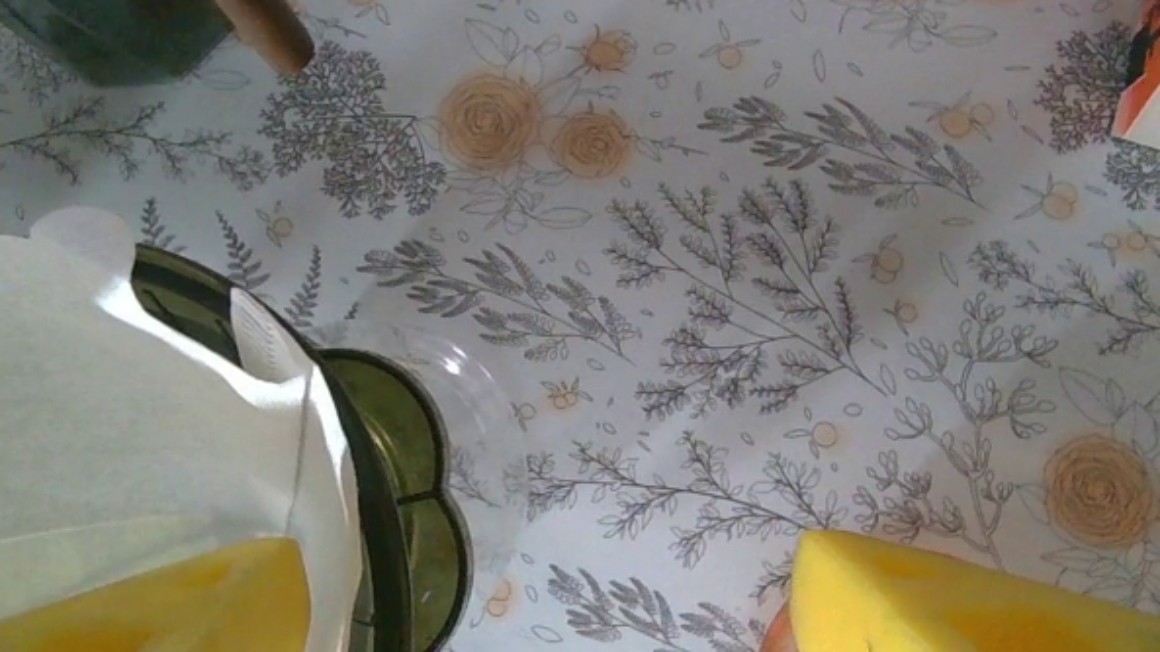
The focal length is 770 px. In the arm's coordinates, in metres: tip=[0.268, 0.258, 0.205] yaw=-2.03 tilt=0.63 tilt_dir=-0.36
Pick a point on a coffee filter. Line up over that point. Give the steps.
Coffee filter: pixel (85, 398)
Going straight down, the gripper lands at: (581, 475)
Offset right in the image ≈ -0.074 m
Offset up in the image ≈ 0.023 m
Image right, in the arm's axes = (cos(yaw), sin(yaw)) = (cos(-2.03), sin(-2.03)) = (-0.443, -0.896)
Image up, in the arm's axes = (-sin(yaw), cos(yaw)) = (0.896, -0.443)
Move = offset right × image right + offset up × image up = -0.074 × (-0.443, -0.896) + 0.023 × (0.896, -0.443) = (0.053, 0.056) m
Target = tip + move = (0.268, 0.258) + (0.053, 0.056) = (0.321, 0.314) m
Length of the move = √(0.053² + 0.056²) = 0.077 m
Lined up already (within 0.02 m)? 0.077 ≥ 0.02, so no
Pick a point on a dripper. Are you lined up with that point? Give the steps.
Dripper: pixel (388, 496)
Going straight down, the gripper lands at: (581, 475)
Offset right in the image ≈ -0.019 m
Offset up in the image ≈ 0.009 m (as if seen from straight overhead; perspective puts the point's pixel below the landing spot)
Image right, in the arm's axes = (cos(yaw), sin(yaw)) = (cos(-2.03), sin(-2.03)) = (-0.443, -0.896)
Image up, in the arm's axes = (-sin(yaw), cos(yaw)) = (0.896, -0.443)
Move = offset right × image right + offset up × image up = -0.019 × (-0.443, -0.896) + 0.009 × (0.896, -0.443) = (0.016, 0.013) m
Target = tip + move = (0.268, 0.258) + (0.016, 0.013) = (0.284, 0.271) m
Length of the move = √(0.016² + 0.013²) = 0.021 m
Lined up (within 0.02 m)? 0.021 ≥ 0.02, so no
